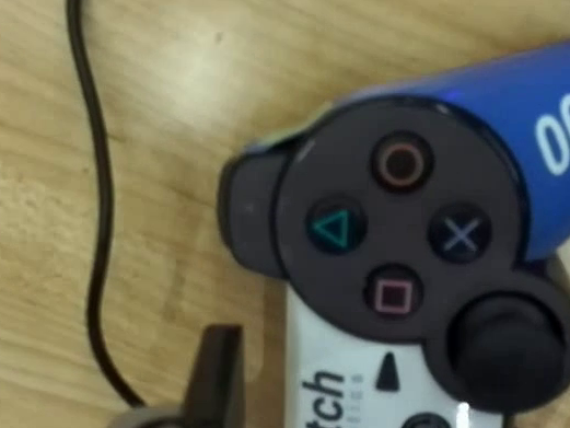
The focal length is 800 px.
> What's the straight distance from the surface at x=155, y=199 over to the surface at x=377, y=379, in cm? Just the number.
7.0
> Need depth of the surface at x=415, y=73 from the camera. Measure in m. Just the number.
0.186
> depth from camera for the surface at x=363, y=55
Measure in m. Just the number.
0.185
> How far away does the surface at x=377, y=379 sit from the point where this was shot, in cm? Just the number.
15.8
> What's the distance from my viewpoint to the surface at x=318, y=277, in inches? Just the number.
6.0
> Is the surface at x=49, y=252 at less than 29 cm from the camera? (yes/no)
Yes.
